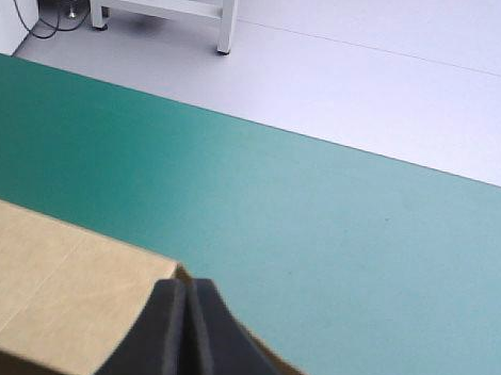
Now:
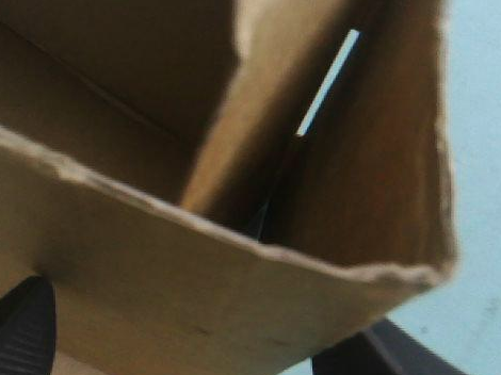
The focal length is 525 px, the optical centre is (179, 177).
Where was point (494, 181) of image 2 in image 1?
[292, 337]
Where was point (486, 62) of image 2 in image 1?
[274, 263]
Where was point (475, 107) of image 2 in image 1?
[274, 293]
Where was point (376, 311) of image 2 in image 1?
on the gripper
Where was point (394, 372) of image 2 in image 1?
on the gripper
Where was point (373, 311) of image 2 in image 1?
on the gripper
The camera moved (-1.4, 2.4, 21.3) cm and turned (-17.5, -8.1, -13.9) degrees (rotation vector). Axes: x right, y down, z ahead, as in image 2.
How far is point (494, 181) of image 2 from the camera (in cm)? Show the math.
Match in image 1: (292, 337)
Lens distortion: small
With the camera's turn undone = (292, 337) rotated by (17.5, 8.1, 13.9) degrees = (342, 207)
Parallax in x = 342 - 494 = -152 px
Pixels from centre = 342 - 179 = 163 px
Depth = (focal length · move right - pixels from centre · move ahead) / parallax = (525 · (-1.4) - 163 · 21.3) / (-152) = (-735 - 3471.9) / (-152) = -4206.9 / (-152) = 27.7 cm
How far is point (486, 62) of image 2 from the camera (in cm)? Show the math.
Match in image 1: (274, 263)
Lens distortion: small
With the camera's turn undone = (274, 263) rotated by (17.5, 8.1, 13.9) degrees = (347, 133)
Parallax in x = 347 - 486 = -139 px
Pixels from centre = 347 - 179 = 168 px
Depth = (focal length · move right - pixels from centre · move ahead) / parallax = (525 · (-1.4) - 168 · 21.3) / (-139) = (-735 - 3578.4) / (-139) = -4313.4 / (-139) = 31.0 cm
